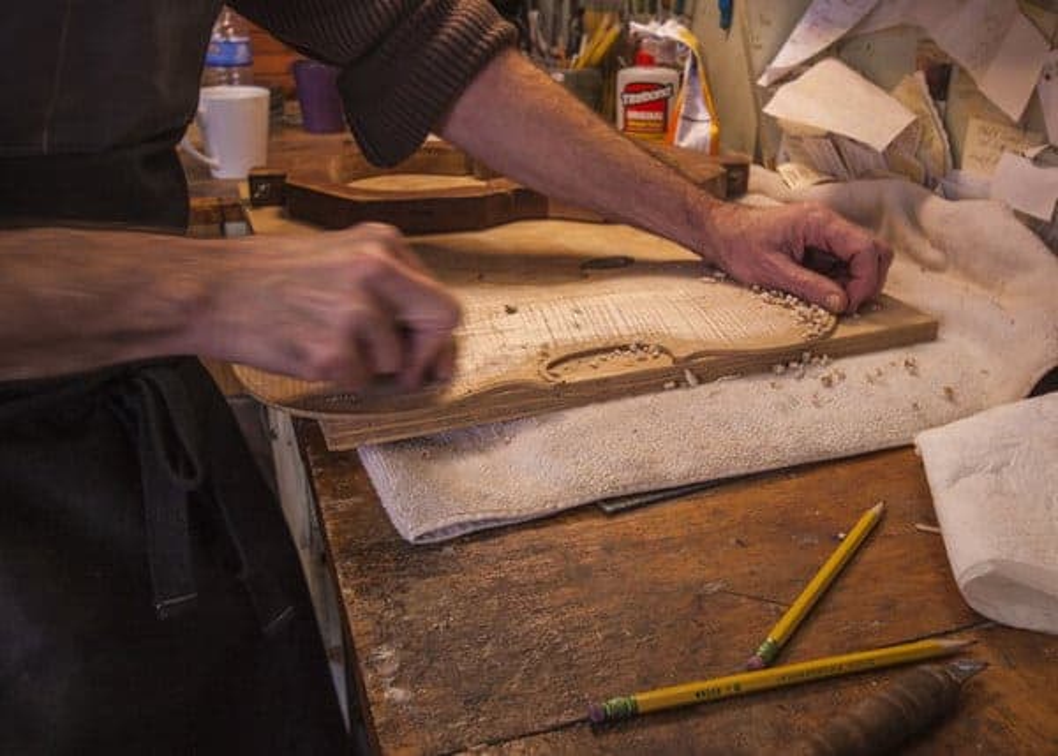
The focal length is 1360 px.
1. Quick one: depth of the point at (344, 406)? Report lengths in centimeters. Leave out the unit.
81
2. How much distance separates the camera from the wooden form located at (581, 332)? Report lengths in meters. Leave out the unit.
0.90
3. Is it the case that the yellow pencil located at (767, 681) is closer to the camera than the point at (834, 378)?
Yes.
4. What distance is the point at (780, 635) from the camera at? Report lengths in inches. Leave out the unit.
27
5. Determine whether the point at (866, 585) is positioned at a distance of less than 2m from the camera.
Yes.
